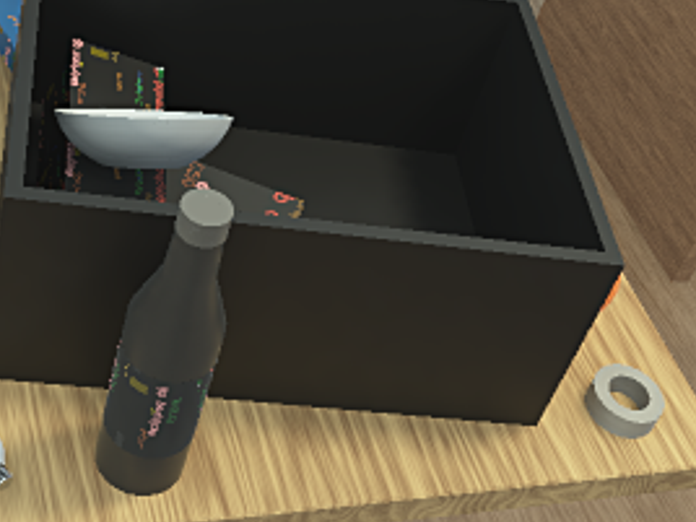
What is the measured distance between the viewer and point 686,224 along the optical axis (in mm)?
2369

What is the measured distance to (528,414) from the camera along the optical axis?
1.030 m

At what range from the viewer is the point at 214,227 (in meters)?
0.763

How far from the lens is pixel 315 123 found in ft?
3.904

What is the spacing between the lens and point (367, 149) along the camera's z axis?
1.209m

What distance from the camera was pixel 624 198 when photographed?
2.528m

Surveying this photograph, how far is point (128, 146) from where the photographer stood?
3.018ft

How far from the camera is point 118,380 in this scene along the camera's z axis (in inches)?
33.61

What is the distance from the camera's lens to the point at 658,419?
106.0cm
